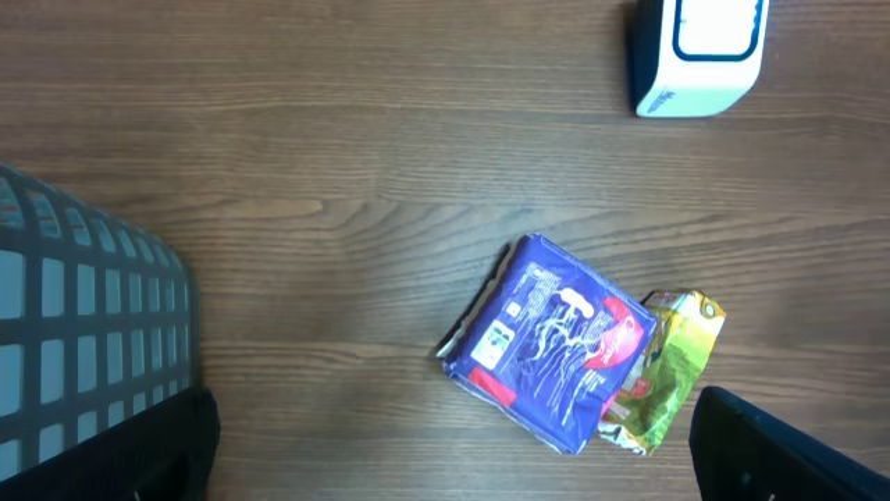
Taken left-right from the claw, the grey basket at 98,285 is located 0.180 m to the left.
The purple packet at 543,350 lies at roughly 0.337 m from the camera.
For the fingers to line up with the yellow-green packet at 672,362, the hand should shift 0.176 m to the right.
The side offset from the fingertips to the purple packet at 543,350 works out to 0.071 m to the right.
Moving straight along its axis, the tool tip reaches the level of the grey basket after 0.128 m.
